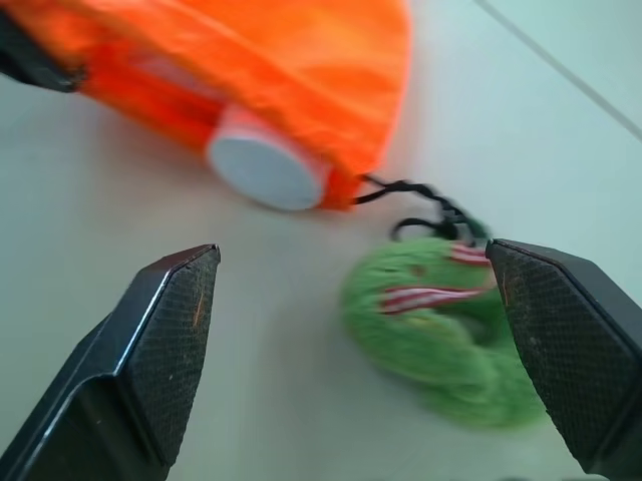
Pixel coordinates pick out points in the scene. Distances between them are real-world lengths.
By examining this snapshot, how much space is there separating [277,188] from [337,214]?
0.093 ft

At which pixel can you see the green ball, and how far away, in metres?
[442,321], 0.117 metres

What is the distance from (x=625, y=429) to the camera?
0.196ft

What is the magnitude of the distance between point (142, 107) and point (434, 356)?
13.2 centimetres

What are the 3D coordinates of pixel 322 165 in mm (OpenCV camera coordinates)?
(2, -25, 136)

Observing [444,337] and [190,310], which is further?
[444,337]

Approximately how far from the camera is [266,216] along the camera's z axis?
0.525ft

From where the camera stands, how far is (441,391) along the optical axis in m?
0.122

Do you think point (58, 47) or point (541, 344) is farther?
point (58, 47)

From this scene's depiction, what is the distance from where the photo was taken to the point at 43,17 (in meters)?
0.118

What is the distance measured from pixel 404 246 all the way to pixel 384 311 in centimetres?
2.5

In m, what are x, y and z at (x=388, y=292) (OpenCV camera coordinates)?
(0.022, 0.016, 0.124)

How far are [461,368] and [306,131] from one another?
8.6 cm

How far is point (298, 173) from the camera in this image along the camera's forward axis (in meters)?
0.137

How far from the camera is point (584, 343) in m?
0.065

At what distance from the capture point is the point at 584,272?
0.072 meters

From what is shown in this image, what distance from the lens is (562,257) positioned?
0.077 meters

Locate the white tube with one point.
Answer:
(267, 165)

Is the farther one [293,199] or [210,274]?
[293,199]
